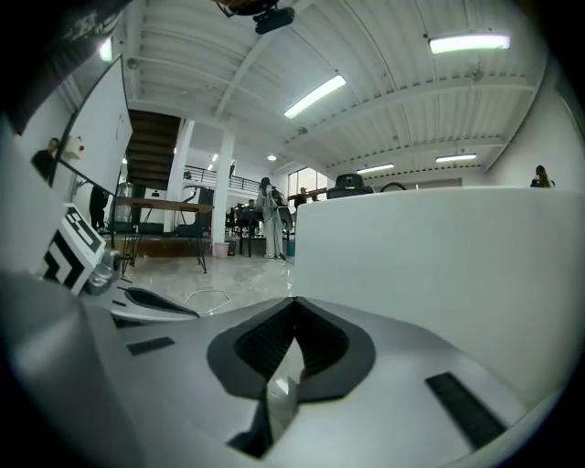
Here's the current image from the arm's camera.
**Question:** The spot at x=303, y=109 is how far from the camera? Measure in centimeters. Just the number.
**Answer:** 186.8

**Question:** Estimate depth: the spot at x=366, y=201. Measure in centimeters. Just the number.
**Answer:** 21.6

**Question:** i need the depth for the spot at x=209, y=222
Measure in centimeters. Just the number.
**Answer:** 265.6

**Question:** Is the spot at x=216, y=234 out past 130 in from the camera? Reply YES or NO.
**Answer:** NO

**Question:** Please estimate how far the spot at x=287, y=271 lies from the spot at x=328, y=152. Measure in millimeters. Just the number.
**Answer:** 3627

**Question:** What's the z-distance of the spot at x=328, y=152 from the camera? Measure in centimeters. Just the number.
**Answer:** 367.2

